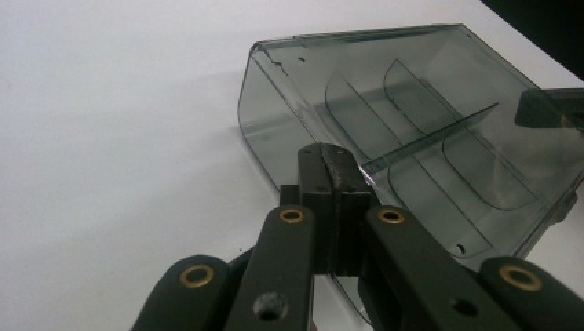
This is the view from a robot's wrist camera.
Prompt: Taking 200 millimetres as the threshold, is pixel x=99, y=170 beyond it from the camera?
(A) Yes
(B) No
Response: B

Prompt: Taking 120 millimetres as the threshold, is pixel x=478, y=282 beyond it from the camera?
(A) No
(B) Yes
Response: A

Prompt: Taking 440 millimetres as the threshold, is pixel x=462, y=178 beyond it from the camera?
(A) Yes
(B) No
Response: B

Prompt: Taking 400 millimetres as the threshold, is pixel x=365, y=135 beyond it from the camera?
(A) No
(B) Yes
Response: A

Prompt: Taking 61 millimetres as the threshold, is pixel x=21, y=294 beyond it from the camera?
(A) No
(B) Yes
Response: B

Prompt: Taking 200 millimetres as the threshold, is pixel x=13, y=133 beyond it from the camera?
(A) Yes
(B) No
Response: B

